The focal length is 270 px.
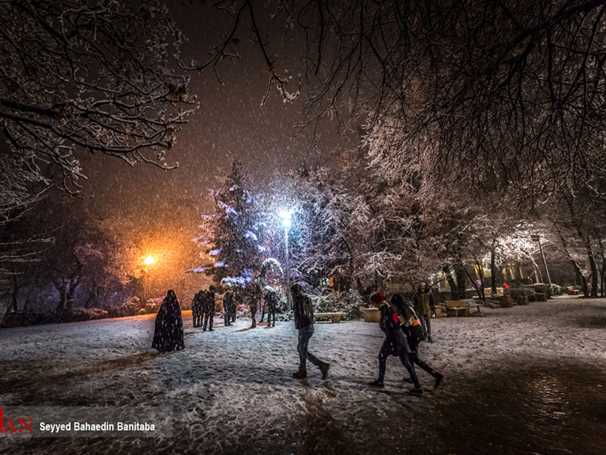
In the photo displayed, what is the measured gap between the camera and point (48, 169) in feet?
19.1

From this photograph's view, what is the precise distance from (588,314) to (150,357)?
21051mm

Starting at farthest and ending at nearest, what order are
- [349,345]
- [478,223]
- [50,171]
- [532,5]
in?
[478,223] > [349,345] > [50,171] > [532,5]

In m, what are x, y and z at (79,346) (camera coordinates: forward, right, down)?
(10.11, -8.54, 4.53)

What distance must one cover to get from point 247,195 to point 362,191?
10.4 m

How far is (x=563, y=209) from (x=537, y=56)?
63.4 feet

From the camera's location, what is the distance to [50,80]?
4.46 meters

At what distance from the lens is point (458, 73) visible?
331 centimetres

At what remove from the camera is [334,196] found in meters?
22.0

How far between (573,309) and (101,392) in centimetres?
2441

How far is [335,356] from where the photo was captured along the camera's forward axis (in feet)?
26.3

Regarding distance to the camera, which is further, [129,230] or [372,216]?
[129,230]

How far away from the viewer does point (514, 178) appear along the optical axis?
5.87m

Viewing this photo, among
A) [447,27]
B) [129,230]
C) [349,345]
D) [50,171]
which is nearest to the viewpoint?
[447,27]

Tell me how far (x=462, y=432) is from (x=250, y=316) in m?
18.7

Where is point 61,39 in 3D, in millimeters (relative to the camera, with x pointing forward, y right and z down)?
(2854, -2611, -2028)

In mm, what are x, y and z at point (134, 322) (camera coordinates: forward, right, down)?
(19669, -12465, 6967)

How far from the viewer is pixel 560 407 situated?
173 inches

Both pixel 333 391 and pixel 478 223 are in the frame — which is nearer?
pixel 333 391

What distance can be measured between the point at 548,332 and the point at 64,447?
14277mm

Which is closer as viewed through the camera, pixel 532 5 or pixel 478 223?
pixel 532 5

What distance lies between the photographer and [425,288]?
10.1m

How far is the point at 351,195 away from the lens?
22669 millimetres
